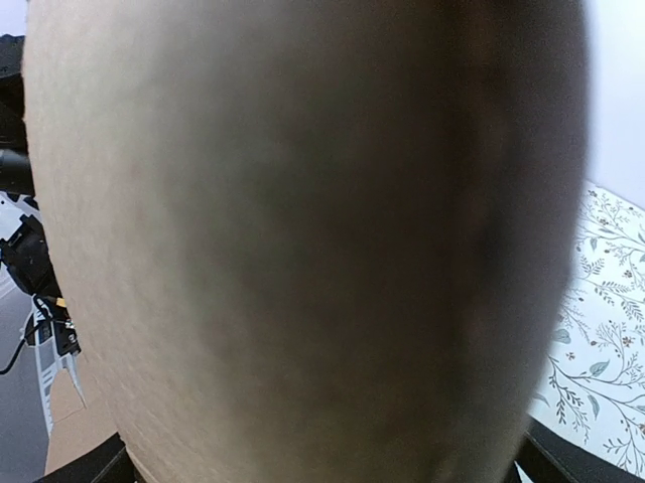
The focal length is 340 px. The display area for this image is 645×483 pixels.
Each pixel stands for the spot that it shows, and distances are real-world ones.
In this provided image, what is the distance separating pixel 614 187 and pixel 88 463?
70.6 cm

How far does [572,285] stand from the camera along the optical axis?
0.35m

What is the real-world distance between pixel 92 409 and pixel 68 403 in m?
0.04

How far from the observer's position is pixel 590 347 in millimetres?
285

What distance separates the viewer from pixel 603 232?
1.302 feet

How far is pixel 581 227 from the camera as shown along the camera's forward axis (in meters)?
0.41

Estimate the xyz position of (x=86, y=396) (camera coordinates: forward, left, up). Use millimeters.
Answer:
(310, 282, -186)

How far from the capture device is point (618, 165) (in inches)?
16.84

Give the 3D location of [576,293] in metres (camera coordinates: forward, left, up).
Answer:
(0.338, -0.308, -0.065)

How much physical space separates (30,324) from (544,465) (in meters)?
0.63

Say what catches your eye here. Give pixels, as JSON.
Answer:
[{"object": "blurred cardboard", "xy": [301, 242]}]

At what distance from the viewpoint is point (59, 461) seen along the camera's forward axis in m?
0.25

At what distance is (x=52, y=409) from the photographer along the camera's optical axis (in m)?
0.29

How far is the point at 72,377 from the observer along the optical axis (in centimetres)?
32.9

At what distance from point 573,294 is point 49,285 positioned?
2.245 ft
